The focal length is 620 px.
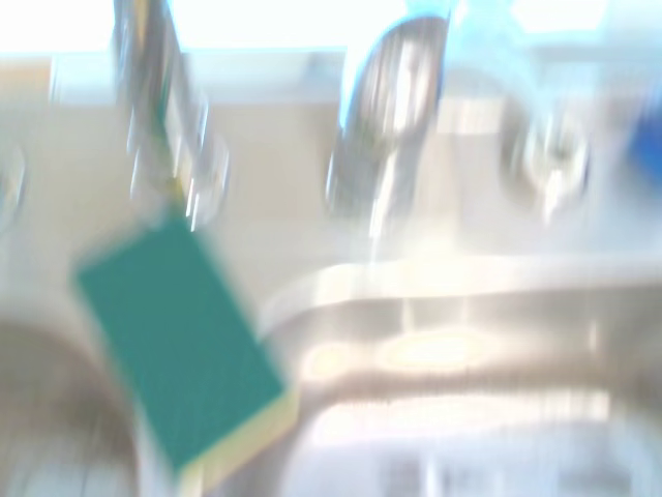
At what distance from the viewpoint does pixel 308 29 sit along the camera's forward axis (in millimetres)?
478

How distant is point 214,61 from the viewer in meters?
0.464
